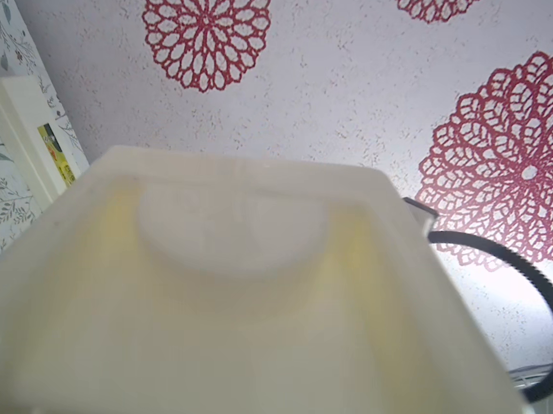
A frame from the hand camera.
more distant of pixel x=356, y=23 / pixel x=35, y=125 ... Pixel x=356, y=23
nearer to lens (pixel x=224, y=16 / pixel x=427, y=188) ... Pixel x=224, y=16
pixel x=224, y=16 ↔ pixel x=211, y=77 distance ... 4 in
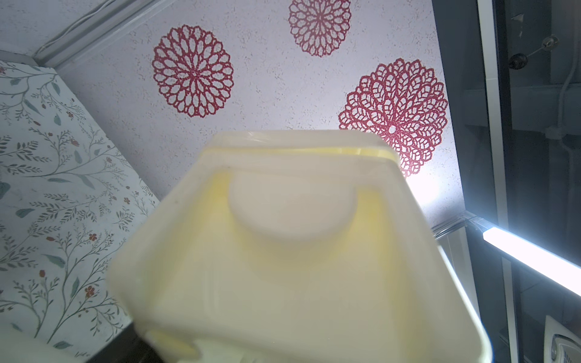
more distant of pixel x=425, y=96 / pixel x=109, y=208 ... Pixel x=425, y=96
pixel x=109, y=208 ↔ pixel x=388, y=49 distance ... 32 in
